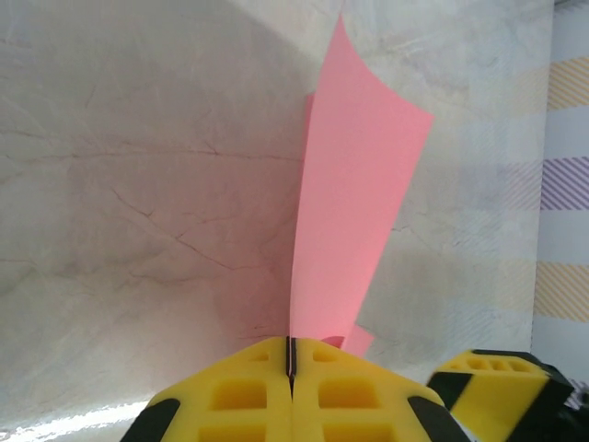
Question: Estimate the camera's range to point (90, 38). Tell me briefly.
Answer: From the lens, point (90, 38) is about 0.119 metres away.

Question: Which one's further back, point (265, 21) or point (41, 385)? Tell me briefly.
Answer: Of point (265, 21) and point (41, 385), the one sitting further away is point (265, 21).

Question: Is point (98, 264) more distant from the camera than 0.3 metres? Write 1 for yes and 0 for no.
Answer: 0

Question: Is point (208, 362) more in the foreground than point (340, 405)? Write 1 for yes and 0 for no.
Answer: 0

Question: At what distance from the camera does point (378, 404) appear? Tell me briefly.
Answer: Seen from the camera, point (378, 404) lies at a depth of 0.063 metres.

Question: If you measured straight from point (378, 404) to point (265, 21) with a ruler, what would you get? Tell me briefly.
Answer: Point (265, 21) lies at a distance from point (378, 404) of about 0.168 metres.

